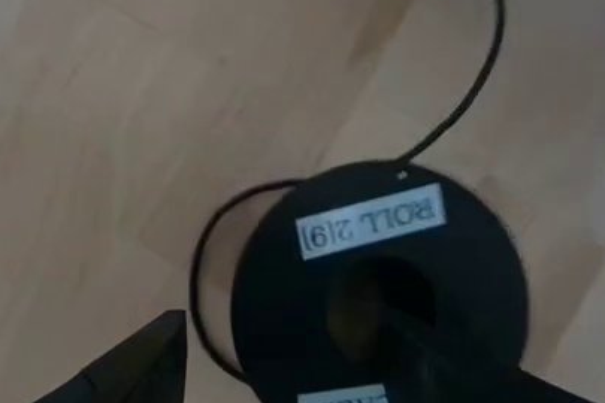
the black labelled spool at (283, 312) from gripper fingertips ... 0.2 inches
